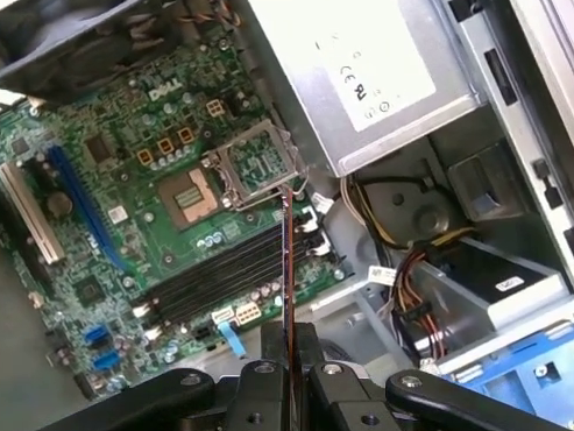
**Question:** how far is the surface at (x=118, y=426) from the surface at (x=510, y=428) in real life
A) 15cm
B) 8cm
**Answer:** B) 8cm

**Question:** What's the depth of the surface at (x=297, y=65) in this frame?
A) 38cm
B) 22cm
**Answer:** B) 22cm

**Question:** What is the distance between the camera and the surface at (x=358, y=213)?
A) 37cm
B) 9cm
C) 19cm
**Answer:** A) 37cm

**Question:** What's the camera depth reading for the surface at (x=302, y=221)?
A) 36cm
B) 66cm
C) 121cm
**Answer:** A) 36cm

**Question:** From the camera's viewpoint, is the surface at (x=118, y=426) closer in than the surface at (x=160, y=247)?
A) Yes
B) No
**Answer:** A) Yes

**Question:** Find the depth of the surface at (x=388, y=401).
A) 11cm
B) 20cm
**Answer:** A) 11cm

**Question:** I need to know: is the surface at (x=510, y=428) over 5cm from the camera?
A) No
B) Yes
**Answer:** B) Yes

